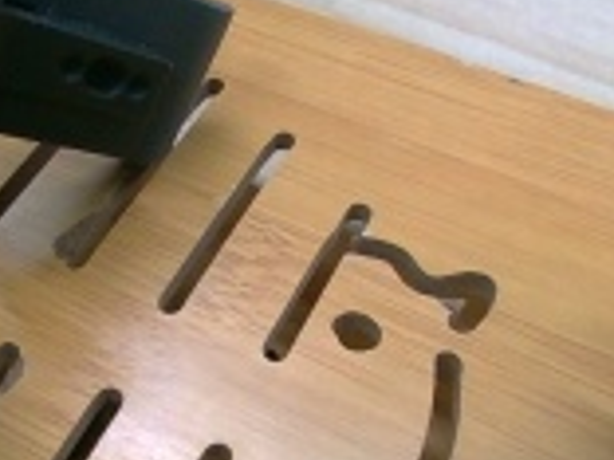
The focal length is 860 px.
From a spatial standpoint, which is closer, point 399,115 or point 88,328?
point 88,328

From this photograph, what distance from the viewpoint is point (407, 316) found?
103 millimetres

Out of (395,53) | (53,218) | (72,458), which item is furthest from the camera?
(395,53)

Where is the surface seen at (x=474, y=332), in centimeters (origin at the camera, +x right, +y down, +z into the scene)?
(1.9, 1.2, 10.3)

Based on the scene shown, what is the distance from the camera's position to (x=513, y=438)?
0.10m

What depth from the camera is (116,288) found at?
4.06 inches

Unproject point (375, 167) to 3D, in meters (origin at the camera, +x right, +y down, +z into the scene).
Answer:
(0.009, -0.008, 0.120)

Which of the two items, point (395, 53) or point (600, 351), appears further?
point (395, 53)

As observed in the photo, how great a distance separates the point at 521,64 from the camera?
20.3cm

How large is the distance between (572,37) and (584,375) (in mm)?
129

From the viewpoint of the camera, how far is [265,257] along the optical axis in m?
0.11

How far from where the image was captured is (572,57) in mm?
205

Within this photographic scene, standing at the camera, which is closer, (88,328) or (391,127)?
(88,328)

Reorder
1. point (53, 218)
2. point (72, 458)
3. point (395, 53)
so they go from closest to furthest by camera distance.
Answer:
point (72, 458) → point (53, 218) → point (395, 53)

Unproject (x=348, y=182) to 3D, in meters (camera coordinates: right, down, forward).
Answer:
(0.005, -0.006, 0.118)

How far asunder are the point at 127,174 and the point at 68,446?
42 millimetres

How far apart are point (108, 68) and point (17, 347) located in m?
0.03

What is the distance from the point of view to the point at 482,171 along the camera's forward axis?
0.12 metres

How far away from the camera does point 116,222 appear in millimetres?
112

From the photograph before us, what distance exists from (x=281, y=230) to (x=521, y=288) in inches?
1.18

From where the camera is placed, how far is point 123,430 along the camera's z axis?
92 millimetres

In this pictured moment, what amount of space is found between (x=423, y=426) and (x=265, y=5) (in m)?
0.08
